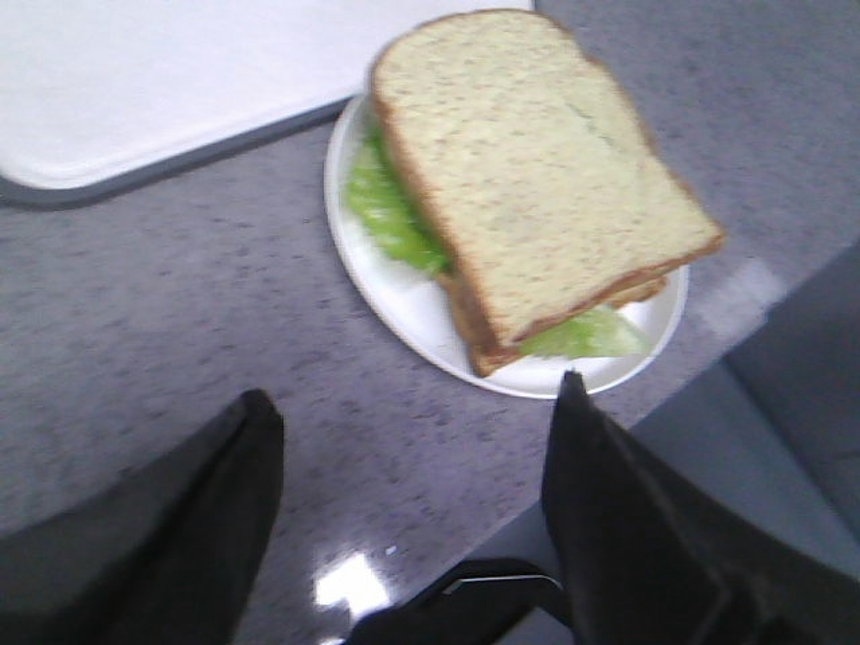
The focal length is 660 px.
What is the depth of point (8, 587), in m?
0.062
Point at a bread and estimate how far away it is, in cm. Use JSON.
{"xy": [520, 148], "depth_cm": 27.2}
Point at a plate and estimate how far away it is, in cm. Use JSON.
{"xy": [410, 303], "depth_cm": 29.9}
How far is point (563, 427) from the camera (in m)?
0.117
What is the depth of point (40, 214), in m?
0.266
